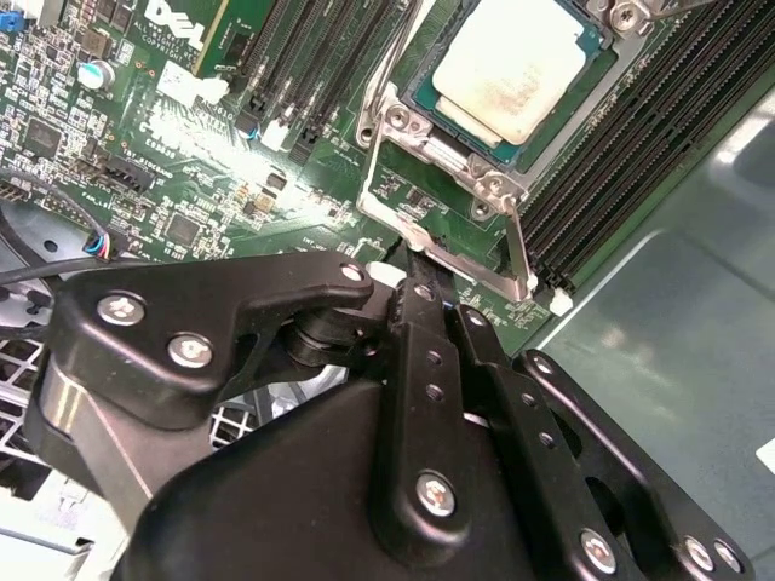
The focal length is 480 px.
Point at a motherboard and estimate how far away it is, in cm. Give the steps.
Location: (216, 127)
Endpoints: (36, 176), (679, 176)
Size in pixels = 679 - 36 = 643 px
Actual size: about 25.6 cm
Depth = focal length * actual size / size in pixels = 480 * 25.6 / 643 = 19.1 cm
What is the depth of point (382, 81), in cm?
17.1
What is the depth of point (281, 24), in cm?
15.9
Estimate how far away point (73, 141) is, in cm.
17.9
